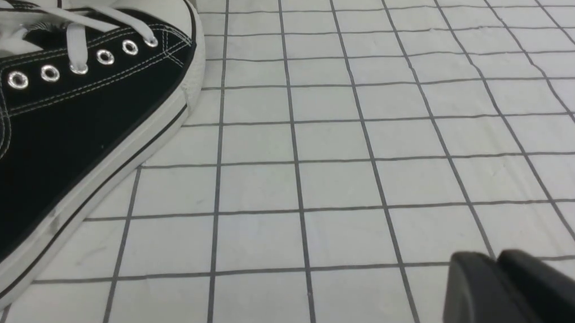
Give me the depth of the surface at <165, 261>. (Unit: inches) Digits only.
10.5

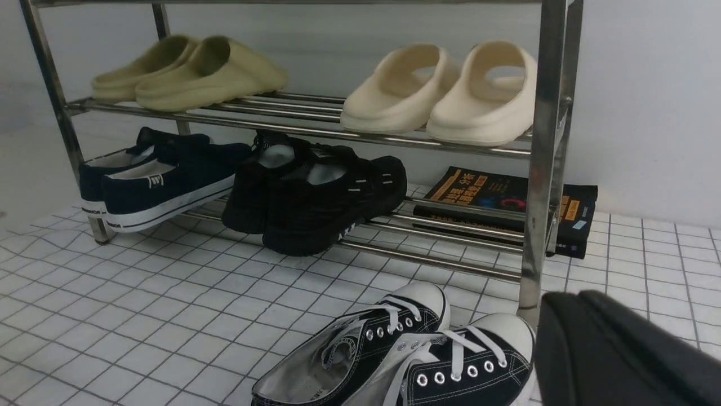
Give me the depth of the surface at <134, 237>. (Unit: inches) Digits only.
32.7

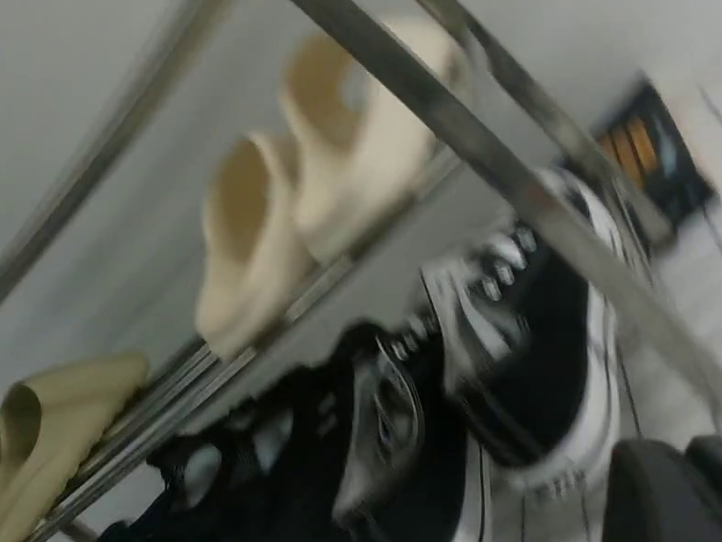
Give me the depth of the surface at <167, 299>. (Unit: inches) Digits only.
38.4

